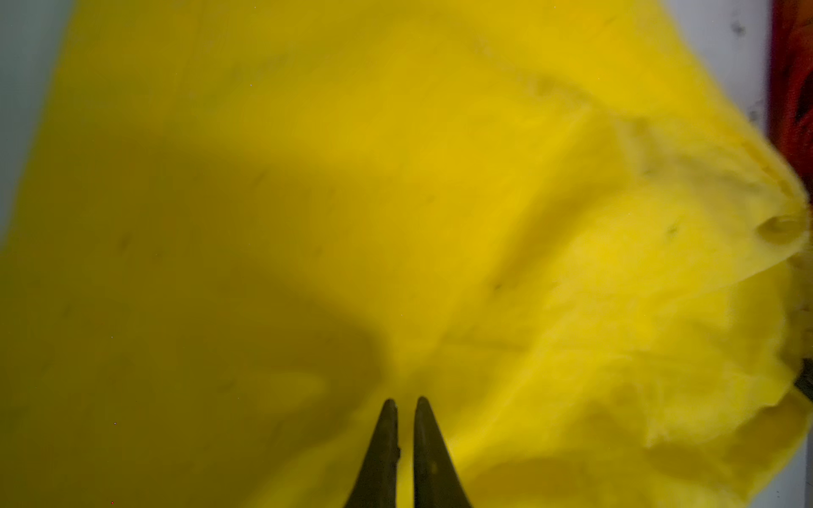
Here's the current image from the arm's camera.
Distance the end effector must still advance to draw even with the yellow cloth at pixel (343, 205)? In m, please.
0.033
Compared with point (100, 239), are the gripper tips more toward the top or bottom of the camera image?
bottom
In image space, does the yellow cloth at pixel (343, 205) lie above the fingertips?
yes
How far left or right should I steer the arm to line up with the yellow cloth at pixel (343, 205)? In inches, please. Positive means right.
-0.8
